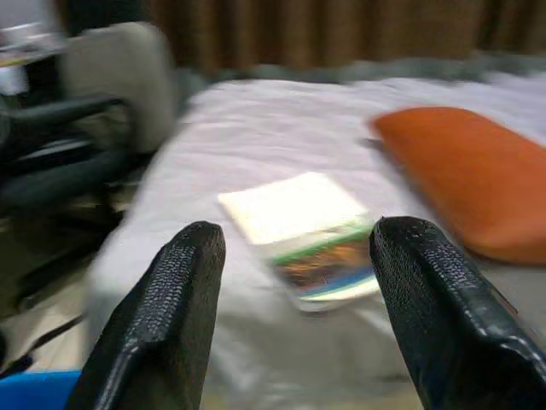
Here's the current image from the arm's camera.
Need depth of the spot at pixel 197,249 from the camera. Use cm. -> 7.6 cm.
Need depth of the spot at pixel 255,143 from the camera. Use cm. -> 85.1 cm.
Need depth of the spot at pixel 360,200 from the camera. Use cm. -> 60.6 cm.
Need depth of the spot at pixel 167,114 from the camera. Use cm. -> 89.6 cm.
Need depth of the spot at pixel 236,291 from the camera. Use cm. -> 45.3 cm.
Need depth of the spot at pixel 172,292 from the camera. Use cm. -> 6.3 cm.
